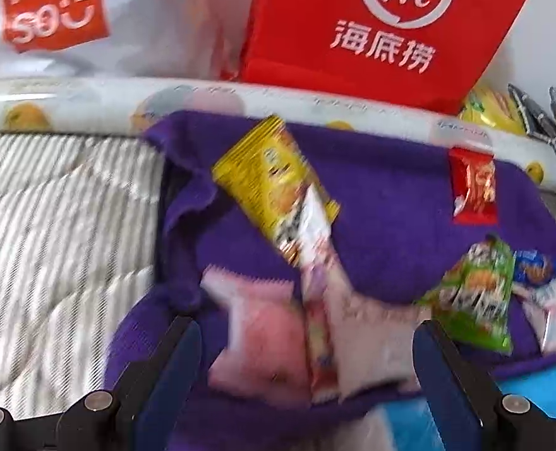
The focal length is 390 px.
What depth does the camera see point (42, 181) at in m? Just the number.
0.240
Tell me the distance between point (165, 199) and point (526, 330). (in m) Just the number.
0.265
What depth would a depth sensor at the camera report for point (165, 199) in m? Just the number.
0.211
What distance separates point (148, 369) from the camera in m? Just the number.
0.086
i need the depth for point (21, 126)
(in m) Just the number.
0.246
